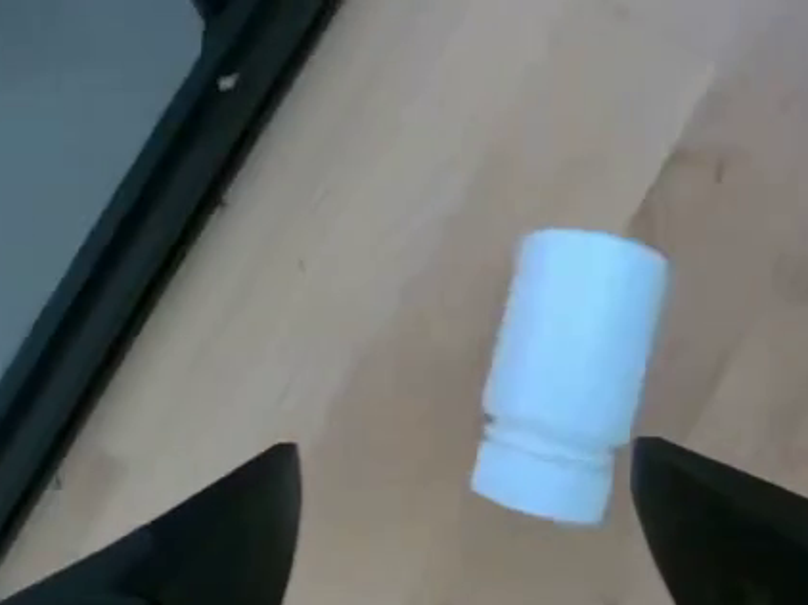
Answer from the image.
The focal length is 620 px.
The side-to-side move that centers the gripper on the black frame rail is 3.7 in to the left.
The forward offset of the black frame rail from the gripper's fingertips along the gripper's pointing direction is 2.9 in.
